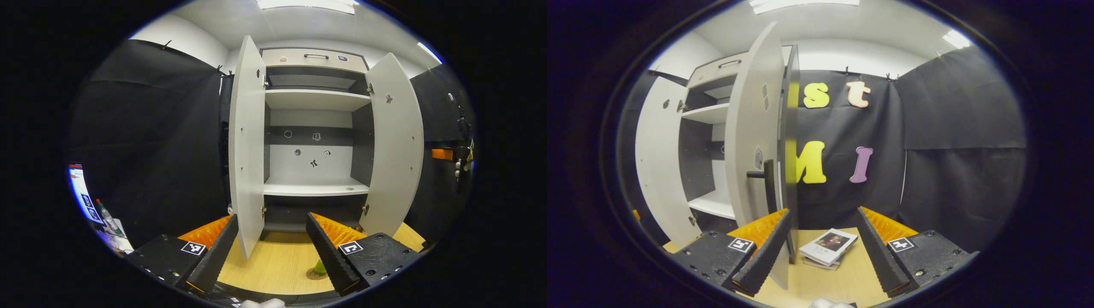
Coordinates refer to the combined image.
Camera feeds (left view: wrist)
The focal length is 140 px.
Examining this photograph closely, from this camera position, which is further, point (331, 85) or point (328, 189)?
point (331, 85)

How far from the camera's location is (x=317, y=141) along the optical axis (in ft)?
2.351

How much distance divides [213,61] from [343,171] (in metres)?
1.875

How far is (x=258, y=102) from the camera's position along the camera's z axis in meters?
0.395

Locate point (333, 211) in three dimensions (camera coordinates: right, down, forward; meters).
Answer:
(0.328, 0.342, 0.633)

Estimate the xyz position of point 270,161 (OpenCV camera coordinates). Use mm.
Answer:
(-15, 33, 758)

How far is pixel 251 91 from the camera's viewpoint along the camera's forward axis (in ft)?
1.072

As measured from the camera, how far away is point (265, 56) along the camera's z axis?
45.5 centimetres

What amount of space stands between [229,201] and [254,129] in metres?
1.083

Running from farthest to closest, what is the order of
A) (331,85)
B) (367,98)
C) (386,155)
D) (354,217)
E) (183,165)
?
(183,165) > (331,85) > (354,217) > (367,98) > (386,155)

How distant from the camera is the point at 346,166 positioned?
707 mm

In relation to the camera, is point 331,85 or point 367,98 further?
point 331,85

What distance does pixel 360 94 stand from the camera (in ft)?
1.625

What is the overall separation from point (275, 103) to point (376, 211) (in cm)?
69.4

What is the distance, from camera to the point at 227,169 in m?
1.176

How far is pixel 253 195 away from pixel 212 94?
1.016 m

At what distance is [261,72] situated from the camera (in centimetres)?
40.2
